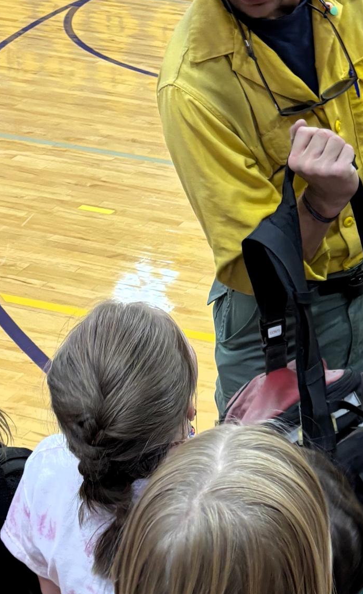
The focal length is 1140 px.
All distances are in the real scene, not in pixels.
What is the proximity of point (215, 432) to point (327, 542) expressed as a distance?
0.60 feet

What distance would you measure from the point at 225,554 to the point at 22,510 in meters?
0.74

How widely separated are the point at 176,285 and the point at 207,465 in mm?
3172

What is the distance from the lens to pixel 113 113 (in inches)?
240

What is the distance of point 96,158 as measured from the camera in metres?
5.61

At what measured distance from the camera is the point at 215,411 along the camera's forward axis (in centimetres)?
370

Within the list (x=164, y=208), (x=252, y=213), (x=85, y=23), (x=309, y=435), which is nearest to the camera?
(x=309, y=435)

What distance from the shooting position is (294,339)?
6.03 ft

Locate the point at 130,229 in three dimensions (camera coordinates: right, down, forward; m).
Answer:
(-0.22, -0.29, 4.91)

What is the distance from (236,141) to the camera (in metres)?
2.04

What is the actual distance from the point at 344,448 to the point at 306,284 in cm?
26

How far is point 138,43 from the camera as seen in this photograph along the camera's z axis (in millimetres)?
7082

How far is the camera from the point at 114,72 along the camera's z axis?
6.69 metres

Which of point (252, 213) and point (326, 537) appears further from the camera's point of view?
point (252, 213)

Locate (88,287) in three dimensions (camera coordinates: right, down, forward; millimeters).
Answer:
(-359, -37, 4445)

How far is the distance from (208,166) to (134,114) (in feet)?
13.7

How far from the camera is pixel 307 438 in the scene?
1651mm

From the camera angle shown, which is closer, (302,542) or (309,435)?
(302,542)

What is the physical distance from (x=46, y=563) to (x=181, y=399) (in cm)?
36

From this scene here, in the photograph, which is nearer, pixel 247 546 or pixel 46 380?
pixel 247 546

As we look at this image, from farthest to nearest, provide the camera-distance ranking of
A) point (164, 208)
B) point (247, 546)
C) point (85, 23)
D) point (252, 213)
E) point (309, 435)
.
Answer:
point (85, 23) > point (164, 208) > point (252, 213) > point (309, 435) > point (247, 546)

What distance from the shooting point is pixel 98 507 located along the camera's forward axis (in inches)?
69.1

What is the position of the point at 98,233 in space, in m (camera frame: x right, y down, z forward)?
(-0.35, -0.27, 4.89)
